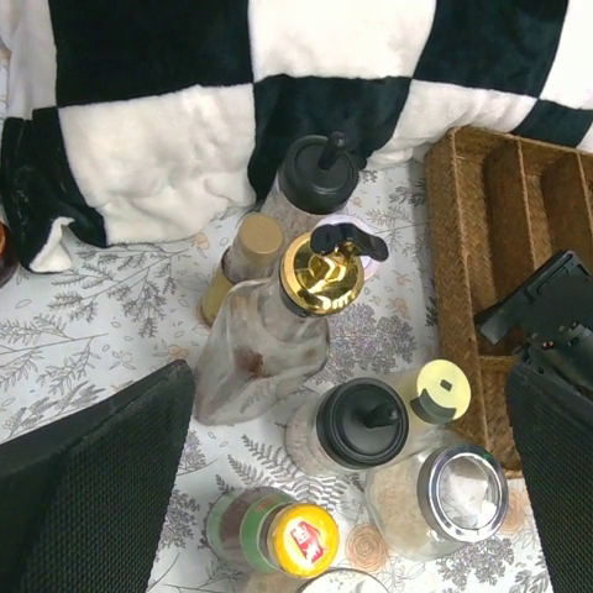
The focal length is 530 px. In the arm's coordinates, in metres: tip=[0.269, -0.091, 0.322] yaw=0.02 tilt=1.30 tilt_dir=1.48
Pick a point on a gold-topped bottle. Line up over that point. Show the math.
Gold-topped bottle: pixel (262, 355)
Spot straight below the gripper: (209, 471)
Error right in the picture: about -0.003 m
Error up in the picture: about 0.039 m
Picture right, in the arm's axes = (cos(yaw), sin(yaw)) = (cos(0.02), sin(0.02)) = (1.000, 0.020)
Picture up, in the arm's axes = (-sin(yaw), cos(yaw)) = (-0.020, 1.000)
Move = error right * picture right + error up * picture up = -0.003 * (1.000, 0.020) + 0.039 * (-0.020, 1.000) = (-0.004, 0.039) m
New position = tip + move = (0.269, -0.091) + (-0.004, 0.039) = (0.265, -0.052) m
Length of the move = sqrt((-0.004)^2 + 0.039^2) = 0.039 m
Lined up before moving (within 0.02 m)? 0.039 >= 0.02, so no
